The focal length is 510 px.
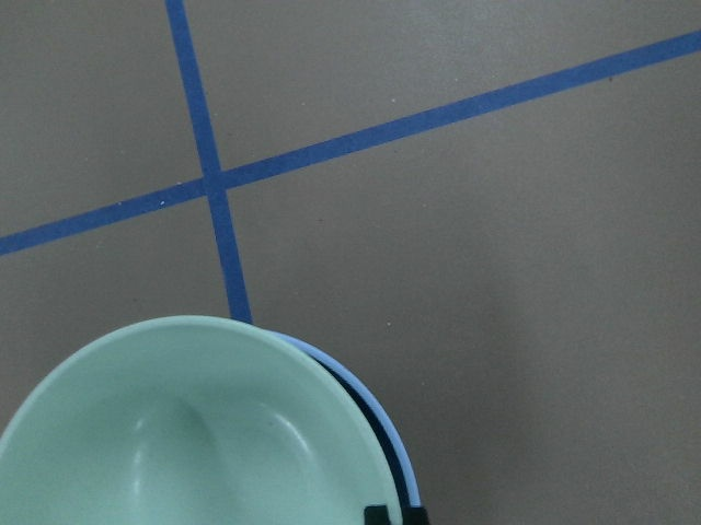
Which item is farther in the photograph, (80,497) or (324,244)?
(324,244)

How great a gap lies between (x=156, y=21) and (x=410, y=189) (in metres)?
0.171

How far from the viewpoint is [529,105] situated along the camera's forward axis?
24.2 centimetres

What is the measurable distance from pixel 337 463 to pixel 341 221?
0.361 feet

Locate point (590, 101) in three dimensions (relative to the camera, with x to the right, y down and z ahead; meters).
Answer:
(0.114, -0.076, 0.239)

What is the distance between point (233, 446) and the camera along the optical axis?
0.686 ft

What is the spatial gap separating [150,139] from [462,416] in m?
0.210

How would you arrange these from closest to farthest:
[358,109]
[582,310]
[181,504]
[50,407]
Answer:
1. [50,407]
2. [181,504]
3. [582,310]
4. [358,109]

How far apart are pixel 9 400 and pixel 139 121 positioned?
0.159m

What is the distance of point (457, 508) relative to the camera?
220 millimetres

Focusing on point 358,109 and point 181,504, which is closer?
point 181,504

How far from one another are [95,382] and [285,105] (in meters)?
0.157

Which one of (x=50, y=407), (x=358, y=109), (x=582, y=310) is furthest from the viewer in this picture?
(x=358, y=109)

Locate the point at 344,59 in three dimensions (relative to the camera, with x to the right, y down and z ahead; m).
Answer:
(-0.003, -0.103, 0.259)

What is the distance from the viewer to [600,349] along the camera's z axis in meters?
0.222

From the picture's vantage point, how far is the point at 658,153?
23.1 cm

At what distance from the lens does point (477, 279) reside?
0.234 m

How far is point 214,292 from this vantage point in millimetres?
250

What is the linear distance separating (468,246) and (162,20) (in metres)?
0.206

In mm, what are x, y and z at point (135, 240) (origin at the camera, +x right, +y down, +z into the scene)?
(-111, -11, 260)

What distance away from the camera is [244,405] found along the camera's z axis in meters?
0.206

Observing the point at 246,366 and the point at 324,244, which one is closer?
the point at 246,366

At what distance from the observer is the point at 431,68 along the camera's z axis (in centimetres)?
25.2
